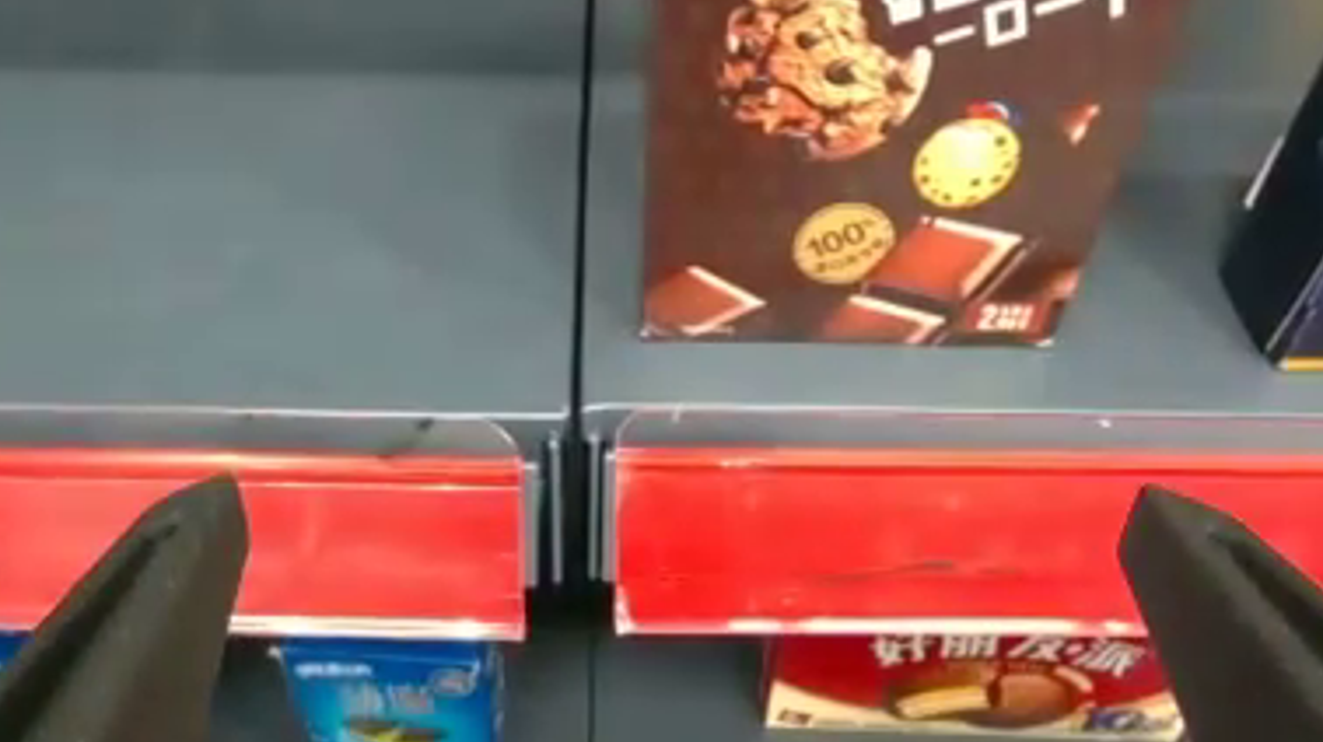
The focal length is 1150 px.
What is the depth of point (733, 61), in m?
0.202
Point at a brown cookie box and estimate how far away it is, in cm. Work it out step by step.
Pixel: (768, 155)
Edge pixels: (649, 134), (1135, 134)
Size in the image = 1135 - 649 = 486 px
Real size ≈ 9.0 cm
Depth = focal length · real size / size in the image = 1150 · 9.0 / 486 = 21.3 cm
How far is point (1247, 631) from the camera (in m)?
0.101
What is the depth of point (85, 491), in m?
0.234
